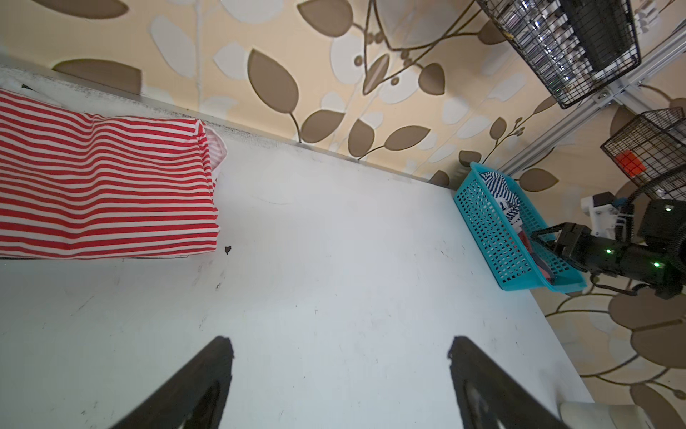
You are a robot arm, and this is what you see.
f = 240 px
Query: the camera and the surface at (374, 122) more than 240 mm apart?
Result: yep
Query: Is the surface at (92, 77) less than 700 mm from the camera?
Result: yep
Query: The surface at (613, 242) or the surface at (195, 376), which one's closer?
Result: the surface at (195, 376)
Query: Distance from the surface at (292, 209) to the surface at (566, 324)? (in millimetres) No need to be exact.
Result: approximately 779 mm
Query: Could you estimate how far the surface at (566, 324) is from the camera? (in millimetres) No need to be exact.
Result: approximately 642 mm
